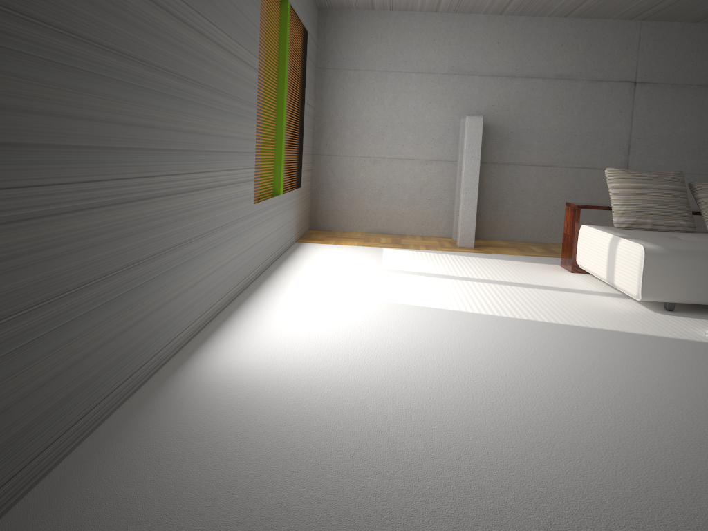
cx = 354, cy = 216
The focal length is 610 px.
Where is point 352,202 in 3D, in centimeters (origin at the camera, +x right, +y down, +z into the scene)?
(-3, -21, 884)

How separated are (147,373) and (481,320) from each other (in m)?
2.34

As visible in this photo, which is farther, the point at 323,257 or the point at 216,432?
the point at 323,257

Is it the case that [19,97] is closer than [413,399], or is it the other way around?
[19,97]

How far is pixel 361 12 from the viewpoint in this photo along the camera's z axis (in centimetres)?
857

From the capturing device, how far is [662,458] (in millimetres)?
2368

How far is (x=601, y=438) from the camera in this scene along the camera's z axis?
2.52 m

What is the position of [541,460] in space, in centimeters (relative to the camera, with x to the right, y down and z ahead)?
(71, 92, 231)

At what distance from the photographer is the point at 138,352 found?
275 cm

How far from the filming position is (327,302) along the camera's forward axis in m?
4.58

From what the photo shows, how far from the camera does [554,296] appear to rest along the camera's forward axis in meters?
5.18

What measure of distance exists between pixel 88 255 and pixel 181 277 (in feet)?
3.53

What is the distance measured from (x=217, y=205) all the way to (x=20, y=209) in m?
2.12

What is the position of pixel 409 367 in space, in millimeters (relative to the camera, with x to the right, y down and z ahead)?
(296, 802, 3250)

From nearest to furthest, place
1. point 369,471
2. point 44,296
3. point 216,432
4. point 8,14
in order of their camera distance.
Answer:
point 8,14
point 44,296
point 369,471
point 216,432

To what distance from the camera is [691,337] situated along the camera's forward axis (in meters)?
4.14

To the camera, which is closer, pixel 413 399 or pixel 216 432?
pixel 216 432

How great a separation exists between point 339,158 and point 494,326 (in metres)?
5.04

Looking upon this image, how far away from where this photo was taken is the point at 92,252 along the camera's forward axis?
7.41 ft

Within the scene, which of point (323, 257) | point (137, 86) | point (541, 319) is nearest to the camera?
point (137, 86)

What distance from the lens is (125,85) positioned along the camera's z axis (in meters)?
2.46

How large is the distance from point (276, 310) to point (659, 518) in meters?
2.78

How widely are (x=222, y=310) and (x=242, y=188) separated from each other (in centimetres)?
93
